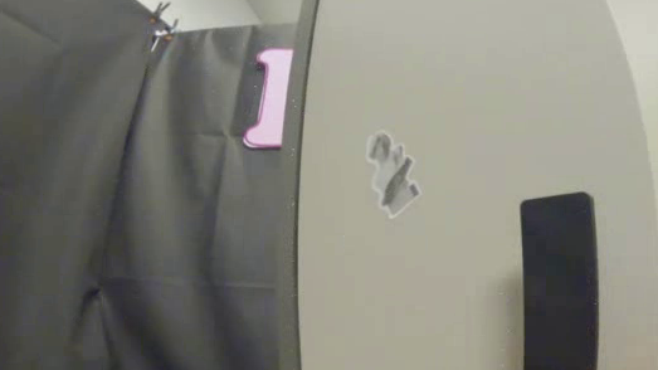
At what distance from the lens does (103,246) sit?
0.891 metres

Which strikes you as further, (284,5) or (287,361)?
(284,5)

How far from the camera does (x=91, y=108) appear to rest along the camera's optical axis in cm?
91.1

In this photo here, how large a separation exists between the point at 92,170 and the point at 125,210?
0.479 feet

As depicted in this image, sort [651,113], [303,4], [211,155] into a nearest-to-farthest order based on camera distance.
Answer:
[651,113]
[303,4]
[211,155]

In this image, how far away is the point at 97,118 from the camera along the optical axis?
0.930m

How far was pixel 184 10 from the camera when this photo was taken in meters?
1.813

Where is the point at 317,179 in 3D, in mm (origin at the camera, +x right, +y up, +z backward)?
(-10, 5, -330)

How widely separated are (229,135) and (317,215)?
0.781m

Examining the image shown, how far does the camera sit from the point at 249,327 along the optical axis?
32.93 inches

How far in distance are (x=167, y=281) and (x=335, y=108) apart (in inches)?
29.42

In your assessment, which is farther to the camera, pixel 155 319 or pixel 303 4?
pixel 155 319

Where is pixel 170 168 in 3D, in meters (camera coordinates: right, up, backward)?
(-0.416, 0.054, -0.995)

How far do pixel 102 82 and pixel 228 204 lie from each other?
0.536m

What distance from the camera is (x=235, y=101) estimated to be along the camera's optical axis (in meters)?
1.077

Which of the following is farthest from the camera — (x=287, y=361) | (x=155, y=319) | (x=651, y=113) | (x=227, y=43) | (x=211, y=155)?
(x=227, y=43)

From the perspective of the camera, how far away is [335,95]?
13.23 inches

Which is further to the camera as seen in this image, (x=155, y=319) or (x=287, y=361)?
(x=155, y=319)

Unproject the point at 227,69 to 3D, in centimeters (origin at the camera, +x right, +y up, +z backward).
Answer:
(-30.9, 38.1, -111.8)

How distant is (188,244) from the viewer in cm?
91.7

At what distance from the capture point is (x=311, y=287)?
0.309 meters

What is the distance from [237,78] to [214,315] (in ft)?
2.356

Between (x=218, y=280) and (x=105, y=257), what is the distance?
0.315 m
